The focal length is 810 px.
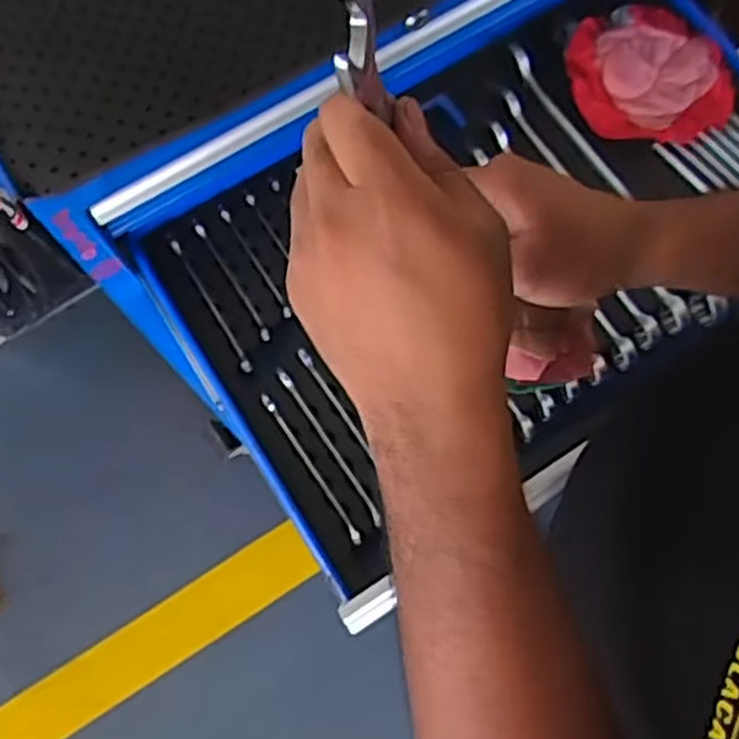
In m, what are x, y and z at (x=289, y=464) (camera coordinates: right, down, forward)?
(-0.066, 0.079, 0.684)

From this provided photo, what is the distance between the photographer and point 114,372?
5.332 feet

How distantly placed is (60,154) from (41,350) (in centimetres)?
109.7

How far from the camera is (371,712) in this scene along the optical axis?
1446mm

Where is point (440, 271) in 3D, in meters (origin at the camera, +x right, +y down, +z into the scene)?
(0.026, -0.035, 0.288)

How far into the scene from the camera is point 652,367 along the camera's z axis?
70.7 centimetres

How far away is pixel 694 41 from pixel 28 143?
63.0 centimetres

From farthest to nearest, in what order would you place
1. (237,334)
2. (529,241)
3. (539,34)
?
(539,34), (237,334), (529,241)

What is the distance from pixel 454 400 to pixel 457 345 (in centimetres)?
2.1

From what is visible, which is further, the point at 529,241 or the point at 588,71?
the point at 588,71

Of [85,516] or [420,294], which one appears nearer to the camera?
[420,294]

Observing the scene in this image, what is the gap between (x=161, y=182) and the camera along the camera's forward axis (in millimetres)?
661

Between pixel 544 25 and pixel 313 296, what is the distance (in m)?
0.644

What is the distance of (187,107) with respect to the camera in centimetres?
60.4

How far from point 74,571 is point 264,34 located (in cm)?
119.3

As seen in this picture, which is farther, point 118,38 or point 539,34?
point 539,34

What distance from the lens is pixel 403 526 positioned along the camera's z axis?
0.319 meters

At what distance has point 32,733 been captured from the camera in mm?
1390

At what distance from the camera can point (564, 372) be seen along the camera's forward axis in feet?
1.509

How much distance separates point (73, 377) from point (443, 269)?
1.454 m

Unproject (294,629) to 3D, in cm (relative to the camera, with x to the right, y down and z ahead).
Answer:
(-13.0, 45.7, 144.5)

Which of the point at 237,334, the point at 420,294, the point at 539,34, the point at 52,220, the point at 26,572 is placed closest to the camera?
the point at 420,294

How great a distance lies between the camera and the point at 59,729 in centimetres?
139.6
